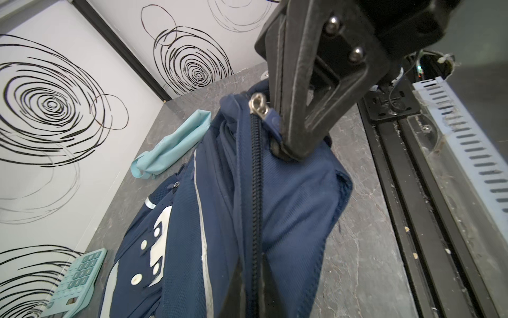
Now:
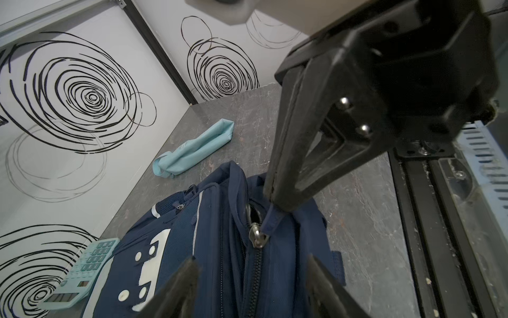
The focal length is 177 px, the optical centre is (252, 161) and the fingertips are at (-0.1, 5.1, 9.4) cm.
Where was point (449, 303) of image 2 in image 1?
[426, 244]
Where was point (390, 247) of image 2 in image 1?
[371, 205]
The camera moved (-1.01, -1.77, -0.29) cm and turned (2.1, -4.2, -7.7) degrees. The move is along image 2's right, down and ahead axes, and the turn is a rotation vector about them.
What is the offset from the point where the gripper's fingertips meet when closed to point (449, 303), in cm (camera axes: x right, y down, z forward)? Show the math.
In image 1: (426, 244)
Lens distortion: small, but non-square pixels can throw off triangulation
Estimated depth ≈ 19.5 cm
Right of the camera ≈ 21.9 cm
Down from the camera ≈ 14.5 cm
From the fingertips = (right, down, depth) - fingertips = (21.9, 14.5, 19.5) - (-0.1, 5.1, 9.4) = (22.0, 9.4, 10.1) cm
Between the fingers? no
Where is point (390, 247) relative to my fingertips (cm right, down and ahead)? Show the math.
In image 1: (371, 205)
Lens distortion: small, but non-square pixels can throw off triangulation
Estimated depth ≈ 24.3 cm
Right of the camera ≈ 19.0 cm
Down from the camera ≈ 11.0 cm
From the fingertips = (right, down, depth) - fingertips = (19.0, 11.0, 24.3) - (-0.1, 5.1, 9.4) = (19.1, 5.9, 14.9) cm
Between the fingers? no
